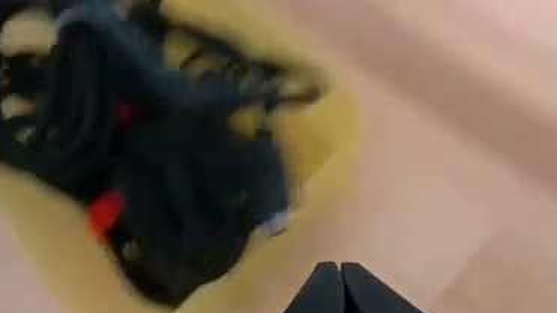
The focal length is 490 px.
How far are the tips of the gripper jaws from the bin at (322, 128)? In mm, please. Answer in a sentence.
The distance from the fingertips to the bin at (322, 128) is 143 millimetres.
